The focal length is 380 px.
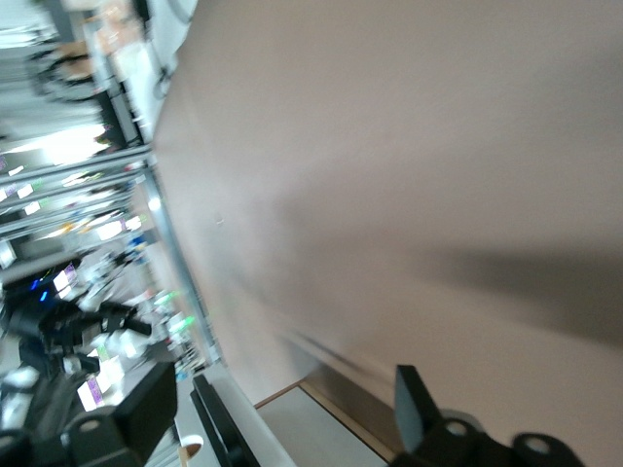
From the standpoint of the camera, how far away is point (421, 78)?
21.8cm

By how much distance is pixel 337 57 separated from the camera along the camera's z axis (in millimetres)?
277

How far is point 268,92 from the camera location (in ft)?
1.279

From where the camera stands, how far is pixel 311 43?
0.980 feet

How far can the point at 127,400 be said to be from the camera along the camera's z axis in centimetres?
11.9

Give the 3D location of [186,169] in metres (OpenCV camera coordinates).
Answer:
(-0.297, -0.152, 0.874)

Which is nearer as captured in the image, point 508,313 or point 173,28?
point 508,313

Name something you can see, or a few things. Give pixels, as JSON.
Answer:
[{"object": "handle", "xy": [216, 427]}]

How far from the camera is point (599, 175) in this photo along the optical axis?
0.156 metres

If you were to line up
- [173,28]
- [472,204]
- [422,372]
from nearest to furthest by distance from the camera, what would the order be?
[472,204] < [422,372] < [173,28]

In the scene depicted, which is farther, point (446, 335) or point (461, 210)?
point (446, 335)

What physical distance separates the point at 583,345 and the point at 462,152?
4.60 inches

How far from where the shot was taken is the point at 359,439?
45.0 centimetres

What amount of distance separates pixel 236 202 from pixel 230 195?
23 millimetres

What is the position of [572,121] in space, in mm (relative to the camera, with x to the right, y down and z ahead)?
(110, -48, 158)

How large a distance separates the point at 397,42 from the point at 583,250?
15.3 cm

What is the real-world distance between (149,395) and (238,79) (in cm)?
39.9

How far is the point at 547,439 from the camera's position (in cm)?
9.7
